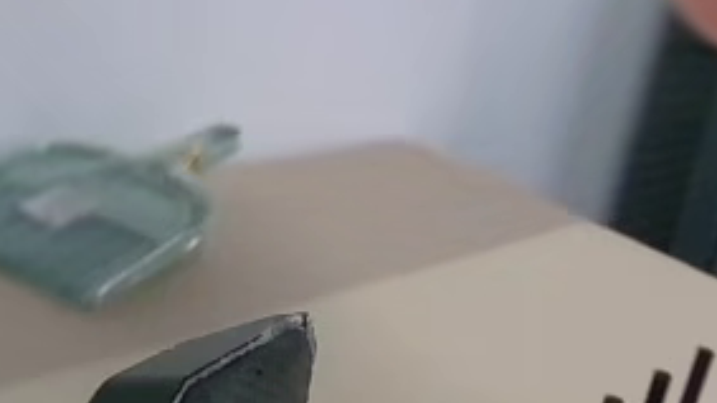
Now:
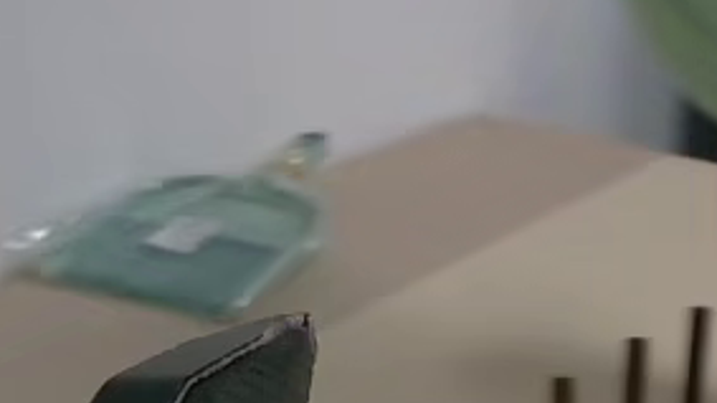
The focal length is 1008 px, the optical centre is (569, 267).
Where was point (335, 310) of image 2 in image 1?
[199, 320]
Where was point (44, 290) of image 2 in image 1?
out of view
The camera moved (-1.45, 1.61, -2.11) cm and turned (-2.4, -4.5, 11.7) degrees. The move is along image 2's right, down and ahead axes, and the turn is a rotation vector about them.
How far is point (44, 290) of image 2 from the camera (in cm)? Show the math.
Match in image 1: out of view, so can't triangulate
Depth by eye ≈ 57.7 cm
